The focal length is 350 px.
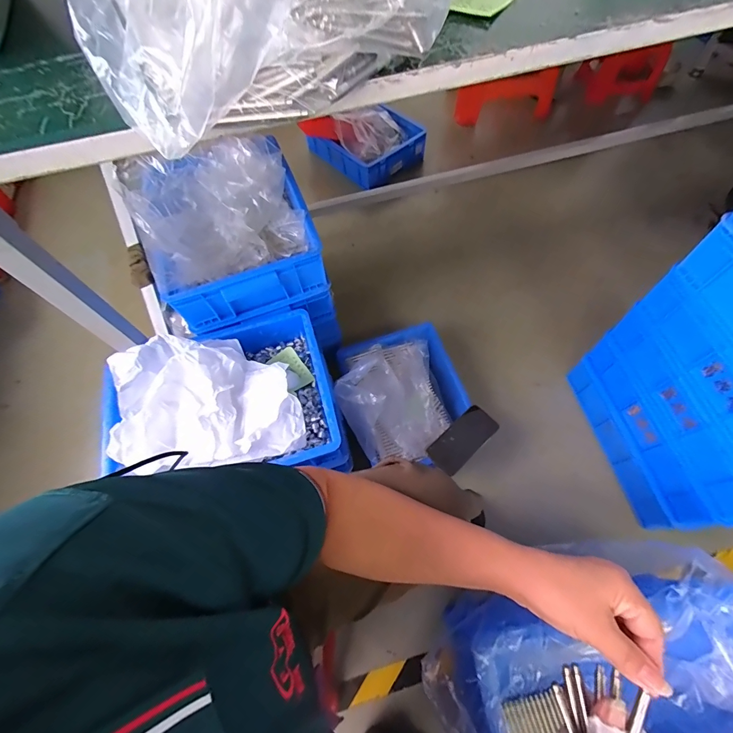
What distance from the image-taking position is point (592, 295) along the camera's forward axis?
3.099 feet

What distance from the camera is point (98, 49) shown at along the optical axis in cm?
26.3

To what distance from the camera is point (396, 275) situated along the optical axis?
1154 mm

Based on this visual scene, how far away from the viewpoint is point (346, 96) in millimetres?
297

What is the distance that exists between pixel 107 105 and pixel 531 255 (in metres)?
1.08

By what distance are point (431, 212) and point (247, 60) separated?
1086 mm

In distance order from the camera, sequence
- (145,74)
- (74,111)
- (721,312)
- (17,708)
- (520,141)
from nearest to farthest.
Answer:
(17,708)
(145,74)
(74,111)
(721,312)
(520,141)

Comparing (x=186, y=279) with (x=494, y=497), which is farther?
(x=494, y=497)

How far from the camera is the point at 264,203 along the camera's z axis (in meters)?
0.76

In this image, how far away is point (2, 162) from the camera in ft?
0.88

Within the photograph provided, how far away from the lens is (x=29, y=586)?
0.12 m

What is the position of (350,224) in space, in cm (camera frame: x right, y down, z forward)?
(-5.3, -48.3, 120.6)

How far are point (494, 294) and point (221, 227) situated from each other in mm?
760

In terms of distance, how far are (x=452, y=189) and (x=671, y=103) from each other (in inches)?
42.13

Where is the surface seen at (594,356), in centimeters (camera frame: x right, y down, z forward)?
(53.8, -2.3, 83.4)

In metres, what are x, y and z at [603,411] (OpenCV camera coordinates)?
(0.566, 0.107, 0.846)

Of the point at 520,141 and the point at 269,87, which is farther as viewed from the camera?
the point at 520,141

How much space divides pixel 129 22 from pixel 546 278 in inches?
40.33

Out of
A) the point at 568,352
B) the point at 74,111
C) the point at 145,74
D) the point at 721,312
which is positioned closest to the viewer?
the point at 145,74

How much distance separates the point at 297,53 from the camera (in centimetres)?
26.9

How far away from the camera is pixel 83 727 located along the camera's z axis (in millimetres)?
123

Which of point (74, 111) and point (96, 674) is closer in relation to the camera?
point (96, 674)

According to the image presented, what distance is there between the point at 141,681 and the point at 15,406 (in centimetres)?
130.9
